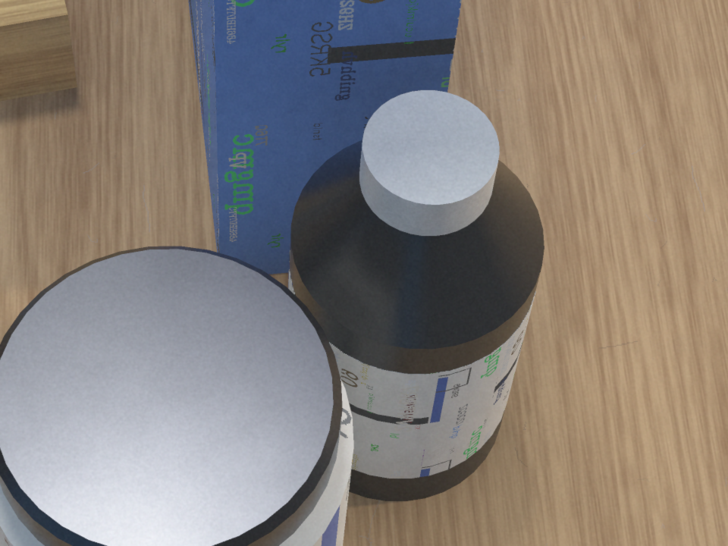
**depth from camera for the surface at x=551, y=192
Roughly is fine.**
57cm

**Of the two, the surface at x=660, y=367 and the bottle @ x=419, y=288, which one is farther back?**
the surface at x=660, y=367

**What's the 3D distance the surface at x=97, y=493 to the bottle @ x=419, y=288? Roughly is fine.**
9cm

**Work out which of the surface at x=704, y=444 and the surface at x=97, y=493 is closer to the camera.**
the surface at x=97, y=493

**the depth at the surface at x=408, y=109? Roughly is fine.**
43cm

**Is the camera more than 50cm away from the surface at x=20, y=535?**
no

